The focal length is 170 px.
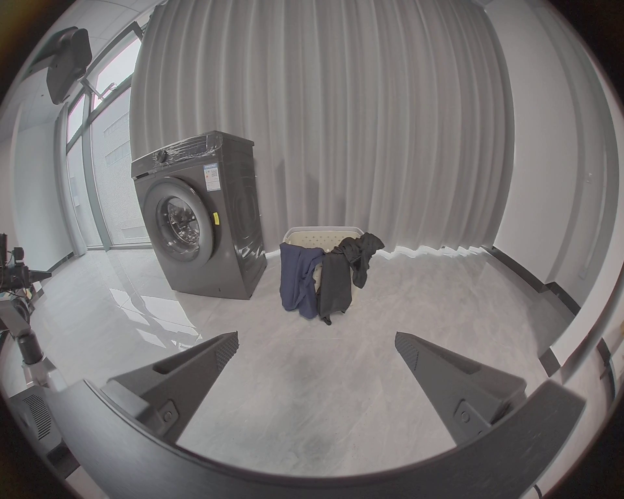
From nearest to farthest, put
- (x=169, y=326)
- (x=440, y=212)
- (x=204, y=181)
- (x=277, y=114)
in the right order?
(x=204, y=181)
(x=169, y=326)
(x=277, y=114)
(x=440, y=212)

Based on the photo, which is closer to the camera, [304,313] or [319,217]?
[304,313]

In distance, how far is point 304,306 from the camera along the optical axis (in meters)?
0.729

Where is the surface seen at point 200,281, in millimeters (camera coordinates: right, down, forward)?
(-632, 183, 851)

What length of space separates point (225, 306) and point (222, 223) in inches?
18.57

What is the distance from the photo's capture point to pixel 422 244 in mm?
1328

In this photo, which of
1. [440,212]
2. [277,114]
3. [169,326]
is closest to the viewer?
[169,326]

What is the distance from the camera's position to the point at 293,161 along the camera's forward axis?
1071 millimetres

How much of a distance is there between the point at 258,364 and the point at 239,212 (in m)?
0.681

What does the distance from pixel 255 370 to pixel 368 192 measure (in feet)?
3.998

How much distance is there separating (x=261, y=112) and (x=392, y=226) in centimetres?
124.7

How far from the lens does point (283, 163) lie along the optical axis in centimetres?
104.7

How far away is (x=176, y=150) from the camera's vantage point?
53.7cm

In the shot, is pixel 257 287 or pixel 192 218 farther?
pixel 257 287

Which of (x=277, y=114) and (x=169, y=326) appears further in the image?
(x=277, y=114)

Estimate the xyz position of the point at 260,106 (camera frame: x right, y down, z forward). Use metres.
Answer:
(-0.342, -0.947, 0.892)

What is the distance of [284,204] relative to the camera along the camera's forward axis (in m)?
1.191

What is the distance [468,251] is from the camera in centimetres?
128.9

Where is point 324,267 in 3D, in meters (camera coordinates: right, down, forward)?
(0.050, 0.074, 0.683)

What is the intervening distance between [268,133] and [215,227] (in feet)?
2.559

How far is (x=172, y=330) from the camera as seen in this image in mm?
669

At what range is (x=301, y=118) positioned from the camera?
3.177 ft

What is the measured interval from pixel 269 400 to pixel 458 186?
5.795 feet
